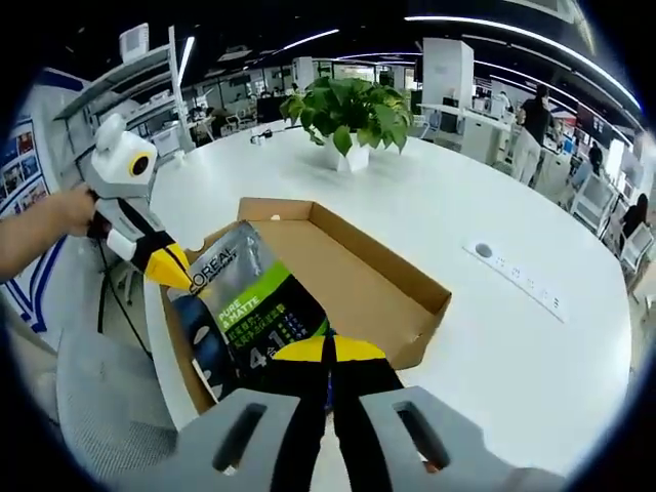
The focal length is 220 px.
Measure point (409, 68) to point (209, 83), straight line. Report lengths in centimeters. 562.9
Let me know whether point (167, 335) is farther from the camera than 60 centimetres. Yes or no? No.
Now determine: point (452, 144) or point (447, 160), which is farther from the camera? point (452, 144)
I'd like the distance from the camera to point (226, 152). Report lengths in centimeters. 98.5
For point (153, 315) and point (409, 68), whose distance to the camera is larger? point (409, 68)
